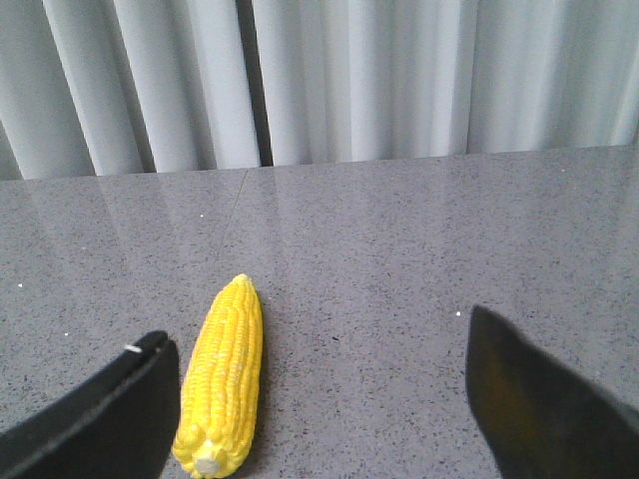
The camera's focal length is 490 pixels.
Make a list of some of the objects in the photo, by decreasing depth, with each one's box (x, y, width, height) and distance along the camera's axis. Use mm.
white curtain: [0, 0, 639, 179]; 675 mm
yellow corn cob: [173, 274, 90, 205]; 279 mm

